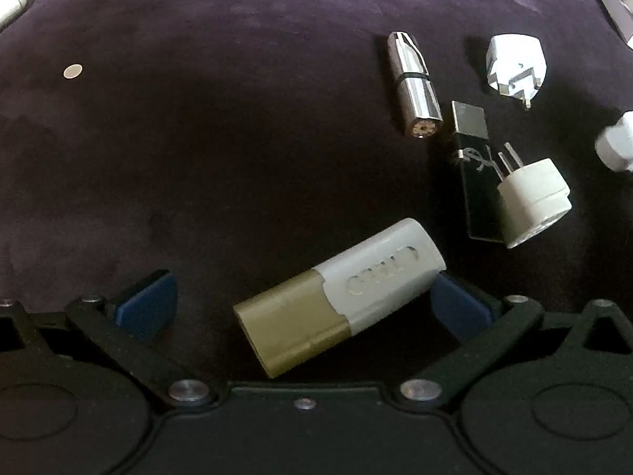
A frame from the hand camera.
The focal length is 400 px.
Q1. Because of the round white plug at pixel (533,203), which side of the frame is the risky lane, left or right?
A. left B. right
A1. B. right

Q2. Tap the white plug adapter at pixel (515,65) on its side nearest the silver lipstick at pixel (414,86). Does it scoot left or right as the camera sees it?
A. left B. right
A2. B. right

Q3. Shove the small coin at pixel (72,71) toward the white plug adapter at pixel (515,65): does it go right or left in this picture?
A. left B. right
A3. B. right

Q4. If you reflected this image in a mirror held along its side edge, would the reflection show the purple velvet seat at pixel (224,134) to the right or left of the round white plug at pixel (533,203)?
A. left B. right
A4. B. right

